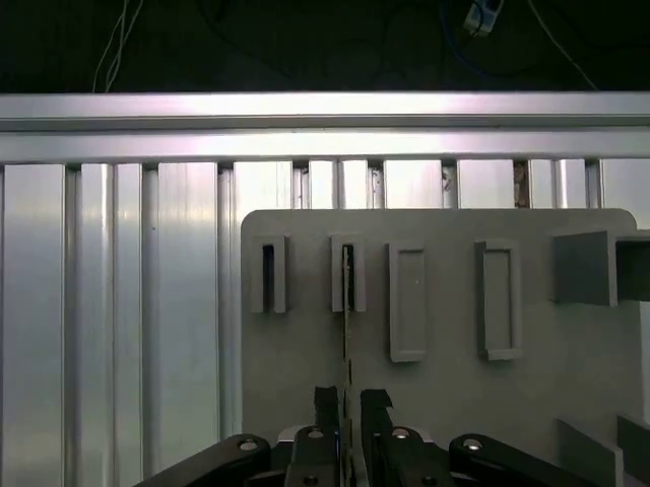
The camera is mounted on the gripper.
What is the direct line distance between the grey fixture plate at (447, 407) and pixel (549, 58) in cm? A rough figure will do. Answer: ~119 centimetres.
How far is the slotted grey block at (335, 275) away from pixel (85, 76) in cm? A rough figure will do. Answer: ~116 centimetres.
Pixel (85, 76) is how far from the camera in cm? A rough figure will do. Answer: ~104 centimetres.
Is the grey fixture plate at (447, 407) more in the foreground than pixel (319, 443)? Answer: Nope.
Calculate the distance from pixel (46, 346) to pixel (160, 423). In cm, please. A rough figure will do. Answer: ~7 centimetres.
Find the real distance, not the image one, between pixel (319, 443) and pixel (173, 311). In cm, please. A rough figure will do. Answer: ~13 centimetres.
